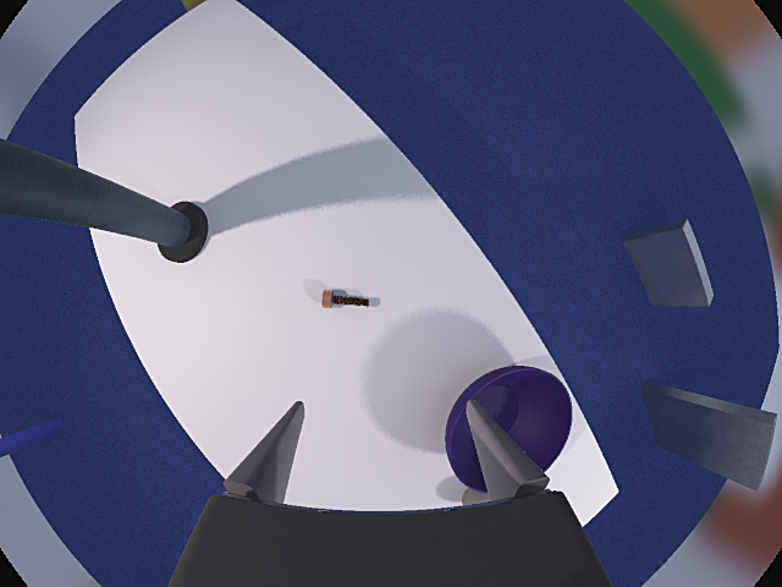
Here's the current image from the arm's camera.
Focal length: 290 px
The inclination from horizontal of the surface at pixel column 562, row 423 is 84 deg.
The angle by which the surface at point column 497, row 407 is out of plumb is 90 deg.
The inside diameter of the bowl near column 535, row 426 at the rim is 16.4 cm.
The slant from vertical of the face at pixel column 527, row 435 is 40 deg.
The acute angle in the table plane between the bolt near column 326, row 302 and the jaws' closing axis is 6 deg.
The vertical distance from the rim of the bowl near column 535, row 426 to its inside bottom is 7.8 cm.
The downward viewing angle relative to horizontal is 86 deg.
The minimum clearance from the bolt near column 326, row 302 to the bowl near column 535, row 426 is 15.3 cm.
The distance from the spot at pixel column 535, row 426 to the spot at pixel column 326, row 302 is 33.5 cm.
